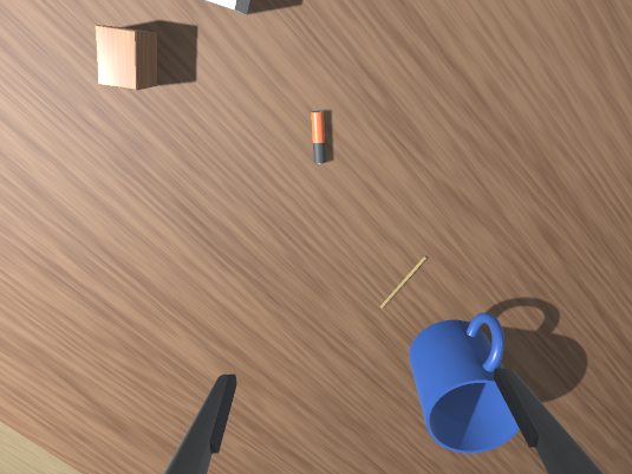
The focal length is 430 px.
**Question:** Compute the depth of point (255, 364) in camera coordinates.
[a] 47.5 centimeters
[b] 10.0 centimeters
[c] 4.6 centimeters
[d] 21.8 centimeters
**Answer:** a

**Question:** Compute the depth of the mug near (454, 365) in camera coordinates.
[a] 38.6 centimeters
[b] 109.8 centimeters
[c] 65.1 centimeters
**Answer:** a

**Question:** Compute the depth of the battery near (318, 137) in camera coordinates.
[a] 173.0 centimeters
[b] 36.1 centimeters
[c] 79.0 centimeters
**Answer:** b

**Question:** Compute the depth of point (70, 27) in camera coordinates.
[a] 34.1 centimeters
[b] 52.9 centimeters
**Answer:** a

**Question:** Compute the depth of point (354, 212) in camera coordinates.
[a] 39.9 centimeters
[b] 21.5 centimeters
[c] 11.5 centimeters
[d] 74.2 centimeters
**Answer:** a

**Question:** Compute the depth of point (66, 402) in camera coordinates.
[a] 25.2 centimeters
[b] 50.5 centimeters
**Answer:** b

